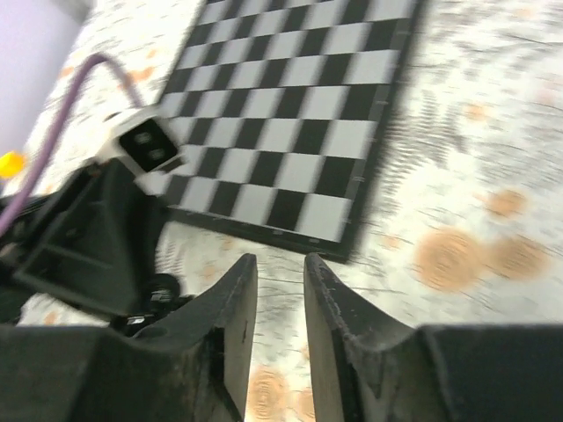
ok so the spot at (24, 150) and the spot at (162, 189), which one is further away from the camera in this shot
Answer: Farther: the spot at (24, 150)
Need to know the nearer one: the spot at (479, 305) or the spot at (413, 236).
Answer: The spot at (479, 305) sits closer.
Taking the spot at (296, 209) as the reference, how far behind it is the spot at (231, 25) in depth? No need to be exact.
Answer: It's 15 centimeters farther away.
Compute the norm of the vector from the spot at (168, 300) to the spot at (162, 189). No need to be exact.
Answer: Estimated: 23 centimeters.
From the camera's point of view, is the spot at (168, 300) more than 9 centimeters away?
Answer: Yes.
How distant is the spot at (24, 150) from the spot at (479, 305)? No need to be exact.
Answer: roughly 77 centimeters
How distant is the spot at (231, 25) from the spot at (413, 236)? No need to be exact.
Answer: I get 35 centimeters.
